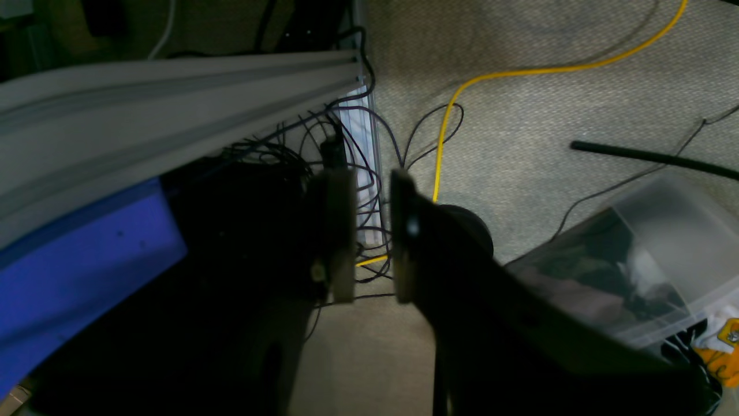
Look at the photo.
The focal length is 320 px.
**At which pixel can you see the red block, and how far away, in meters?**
I can't find the red block in this picture.

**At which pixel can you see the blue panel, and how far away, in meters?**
(81, 260), 0.133 metres

